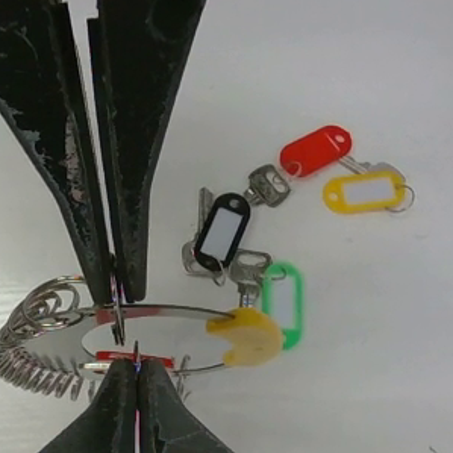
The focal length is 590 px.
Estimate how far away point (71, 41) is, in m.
0.097
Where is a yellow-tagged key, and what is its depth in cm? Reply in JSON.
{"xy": [370, 191], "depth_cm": 34.4}
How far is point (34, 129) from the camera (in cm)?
10.6
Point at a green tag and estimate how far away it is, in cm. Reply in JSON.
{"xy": [284, 302], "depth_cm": 32.3}
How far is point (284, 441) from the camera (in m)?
0.304
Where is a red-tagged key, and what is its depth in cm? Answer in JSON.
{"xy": [323, 146], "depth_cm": 34.4}
